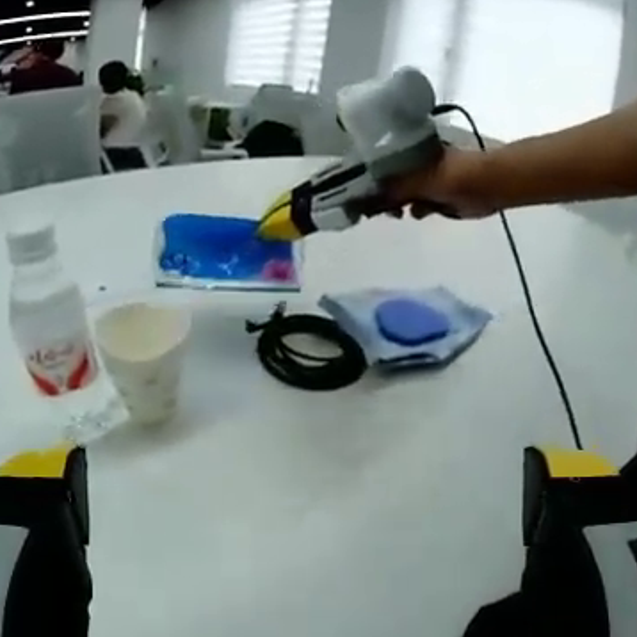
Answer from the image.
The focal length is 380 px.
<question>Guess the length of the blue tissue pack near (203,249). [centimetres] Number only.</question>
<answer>14.3</answer>
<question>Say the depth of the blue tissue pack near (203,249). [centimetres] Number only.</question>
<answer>36.1</answer>
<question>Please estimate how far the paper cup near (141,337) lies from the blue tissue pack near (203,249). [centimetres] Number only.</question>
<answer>11.8</answer>
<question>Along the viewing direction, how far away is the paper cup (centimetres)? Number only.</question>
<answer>27.0</answer>
